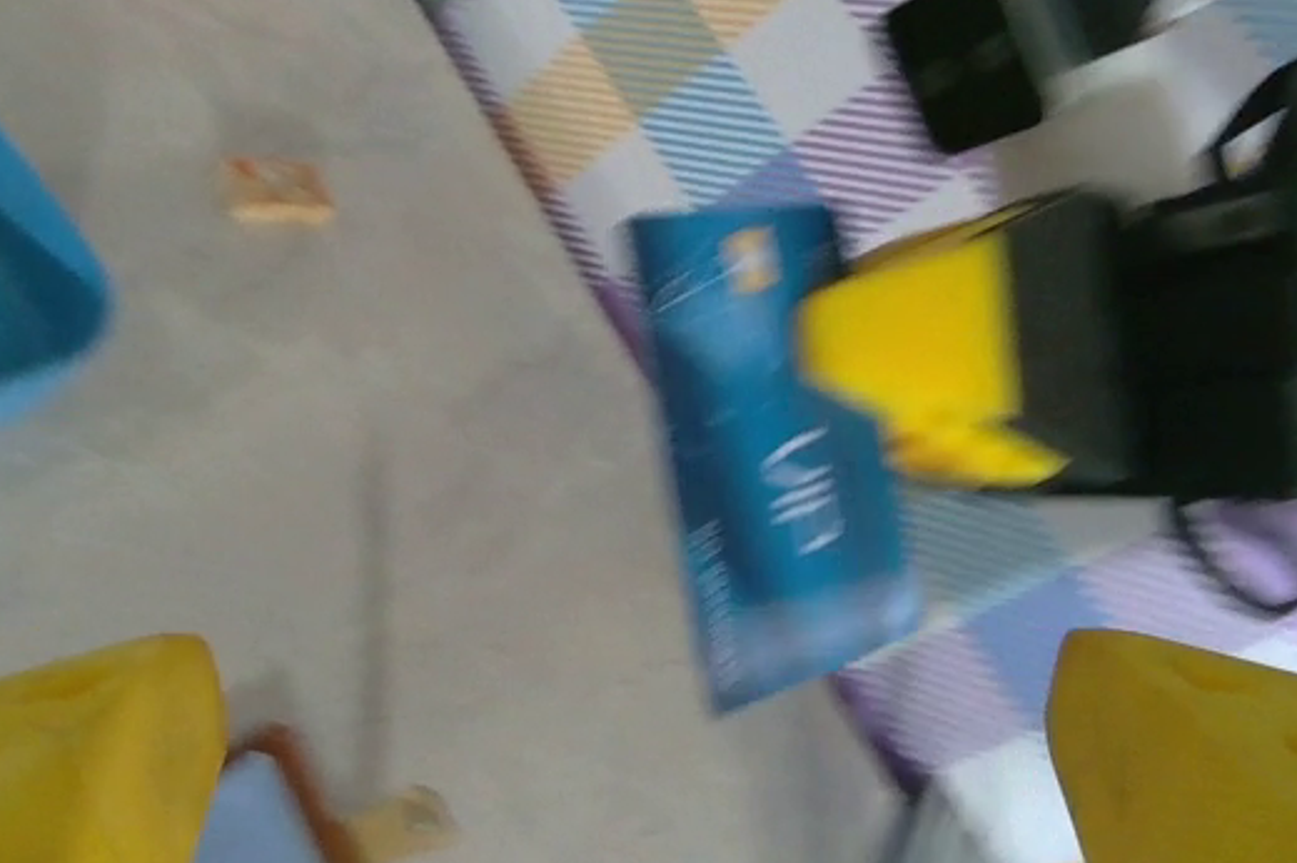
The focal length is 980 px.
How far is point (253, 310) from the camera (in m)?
0.46
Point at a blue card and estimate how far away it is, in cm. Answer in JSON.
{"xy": [776, 462], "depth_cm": 17.6}
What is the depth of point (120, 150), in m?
0.45
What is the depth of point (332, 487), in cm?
43.3
